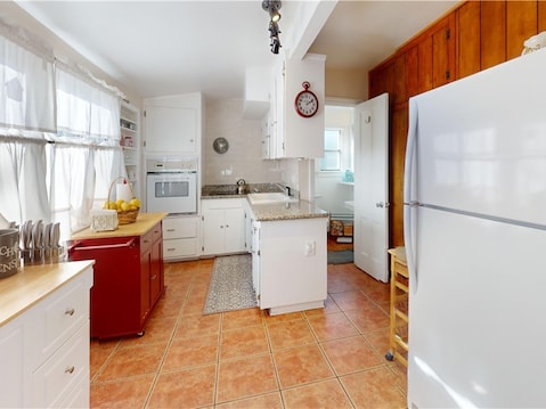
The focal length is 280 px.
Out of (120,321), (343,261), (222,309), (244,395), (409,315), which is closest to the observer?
(409,315)

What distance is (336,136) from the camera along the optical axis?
5930mm

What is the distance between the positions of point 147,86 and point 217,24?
174cm

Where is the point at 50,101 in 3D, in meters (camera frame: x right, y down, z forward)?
(-1.41, -0.66, 2.01)

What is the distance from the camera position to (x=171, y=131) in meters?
4.19

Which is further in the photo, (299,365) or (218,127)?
(218,127)

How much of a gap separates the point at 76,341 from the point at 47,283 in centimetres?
32

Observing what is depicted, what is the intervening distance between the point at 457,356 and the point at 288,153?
210cm

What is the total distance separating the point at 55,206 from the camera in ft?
7.37

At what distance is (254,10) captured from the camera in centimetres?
211

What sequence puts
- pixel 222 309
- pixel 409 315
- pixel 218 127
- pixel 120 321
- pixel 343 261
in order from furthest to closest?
pixel 218 127
pixel 343 261
pixel 222 309
pixel 120 321
pixel 409 315

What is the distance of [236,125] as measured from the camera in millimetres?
4800

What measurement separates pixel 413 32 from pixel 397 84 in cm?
52

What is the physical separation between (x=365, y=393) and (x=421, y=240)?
0.99 m

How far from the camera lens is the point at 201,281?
347 centimetres

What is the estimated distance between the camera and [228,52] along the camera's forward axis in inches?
113

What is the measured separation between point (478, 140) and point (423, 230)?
0.47 metres

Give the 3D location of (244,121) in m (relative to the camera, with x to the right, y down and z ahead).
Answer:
(-0.44, -1.39, 4.80)

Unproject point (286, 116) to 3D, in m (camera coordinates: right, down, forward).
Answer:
(0.15, -0.84, 2.69)

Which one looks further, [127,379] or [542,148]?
[127,379]

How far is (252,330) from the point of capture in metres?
2.35

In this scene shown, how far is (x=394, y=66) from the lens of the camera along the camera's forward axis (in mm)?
2938

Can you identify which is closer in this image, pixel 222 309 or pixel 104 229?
pixel 104 229
